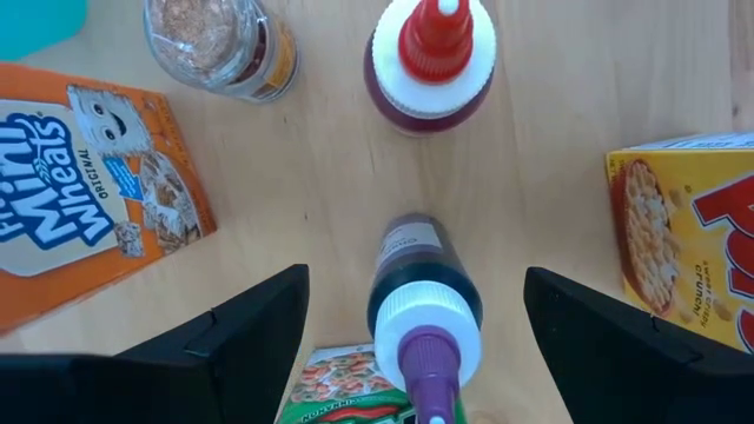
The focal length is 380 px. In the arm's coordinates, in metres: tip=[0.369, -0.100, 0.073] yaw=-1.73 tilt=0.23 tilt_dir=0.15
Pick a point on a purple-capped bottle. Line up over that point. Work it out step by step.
Purple-capped bottle: at (424, 311)
Going straight down, the gripper lands at: (415, 282)
Gap right in the picture ≈ 0.001 m
Gap up in the picture ≈ -0.002 m
Picture right, in the arm's axes = (cos(yaw), sin(yaw)) = (cos(-1.73), sin(-1.73)) = (-0.159, -0.987)
Picture up, in the arm's axes = (-sin(yaw), cos(yaw)) = (0.987, -0.159)
Move = gap right · picture right + gap up · picture up = 0.001 · (-0.159, -0.987) + (-0.002) · (0.987, -0.159) = (-0.002, -0.001) m
Target = tip + move = (0.369, -0.100) + (-0.002, -0.001) = (0.367, -0.101) m
Distance to move = √((-0.002)² + (-0.001)²) = 0.002 m
Lined up before moving (within 0.02 m)? 0.002 < 0.02, so yes
